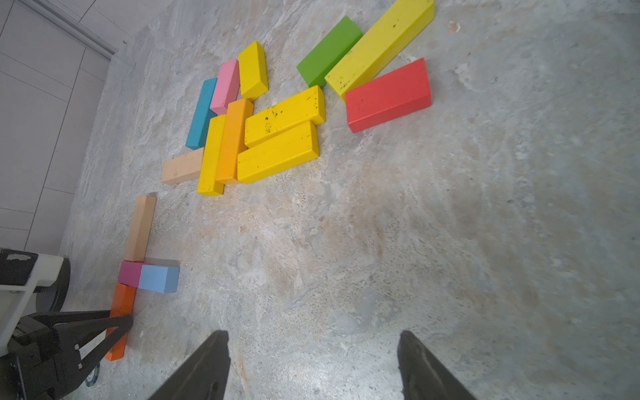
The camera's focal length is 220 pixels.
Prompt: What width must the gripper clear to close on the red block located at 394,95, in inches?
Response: roughly 1.3 inches

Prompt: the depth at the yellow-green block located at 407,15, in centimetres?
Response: roughly 17.7 centimetres

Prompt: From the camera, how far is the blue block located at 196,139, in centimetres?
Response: roughly 29.3 centimetres

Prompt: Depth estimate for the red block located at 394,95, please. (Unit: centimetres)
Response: roughly 16.8 centimetres

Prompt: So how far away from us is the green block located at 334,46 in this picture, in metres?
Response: roughly 0.208 metres

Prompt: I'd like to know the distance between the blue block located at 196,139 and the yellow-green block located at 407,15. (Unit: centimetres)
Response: roughly 25.9 centimetres

